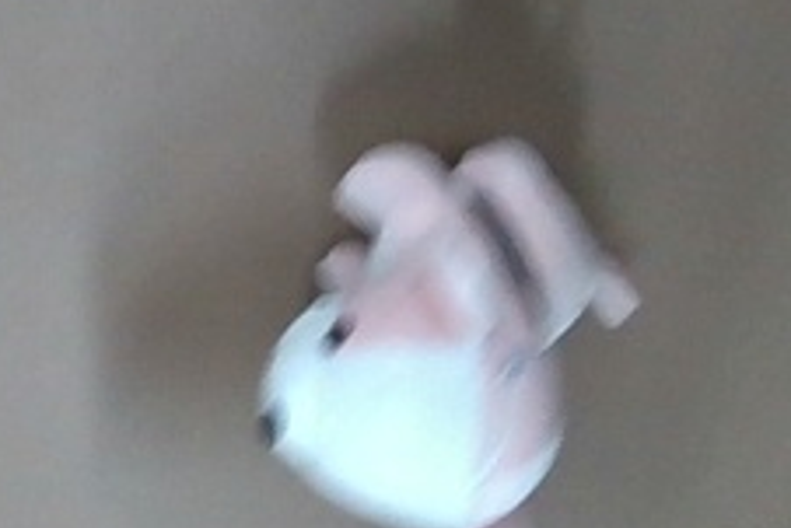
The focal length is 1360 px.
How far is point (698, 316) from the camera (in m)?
0.670
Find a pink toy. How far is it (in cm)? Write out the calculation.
Position in the image: (411, 400)
Edges: (317, 298), (559, 388)
Span in pixels = sqrt((559 - 317)**2 + (388 - 298)**2) = 258 px
Real span ~ 10.2 cm
Distance = focal length * real span / span in pixels = 1360 * 10.2 / 258 = 53.8 cm
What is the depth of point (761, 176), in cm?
63.7
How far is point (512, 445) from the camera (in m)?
0.505
